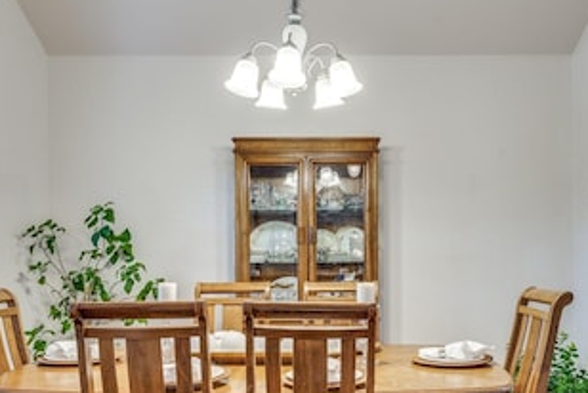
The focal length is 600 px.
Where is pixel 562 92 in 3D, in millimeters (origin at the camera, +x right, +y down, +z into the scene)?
(1939, -739, 4277)

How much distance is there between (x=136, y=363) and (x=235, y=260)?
2354 mm

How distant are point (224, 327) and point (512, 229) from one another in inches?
89.6

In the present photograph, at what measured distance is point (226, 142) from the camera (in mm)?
4372

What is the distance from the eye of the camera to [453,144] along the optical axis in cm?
429

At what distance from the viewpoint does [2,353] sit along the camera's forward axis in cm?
230

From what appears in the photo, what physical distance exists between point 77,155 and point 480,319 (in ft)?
10.2

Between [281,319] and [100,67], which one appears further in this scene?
[100,67]

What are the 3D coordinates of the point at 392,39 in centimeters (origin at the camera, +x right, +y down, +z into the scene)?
(69, -107, 425)

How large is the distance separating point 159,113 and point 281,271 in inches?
57.3

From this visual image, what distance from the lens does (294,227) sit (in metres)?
4.00

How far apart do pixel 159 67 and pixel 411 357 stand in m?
2.99

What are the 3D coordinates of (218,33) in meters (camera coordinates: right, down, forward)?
(-0.50, -1.09, 4.26)

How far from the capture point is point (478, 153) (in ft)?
14.0

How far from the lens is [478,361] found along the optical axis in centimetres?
207

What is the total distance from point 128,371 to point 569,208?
3.55 m

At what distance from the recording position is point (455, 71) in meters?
4.34

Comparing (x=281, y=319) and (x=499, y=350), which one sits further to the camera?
(x=499, y=350)

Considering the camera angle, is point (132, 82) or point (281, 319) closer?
point (281, 319)

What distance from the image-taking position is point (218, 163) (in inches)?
172

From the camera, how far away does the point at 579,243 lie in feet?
13.3
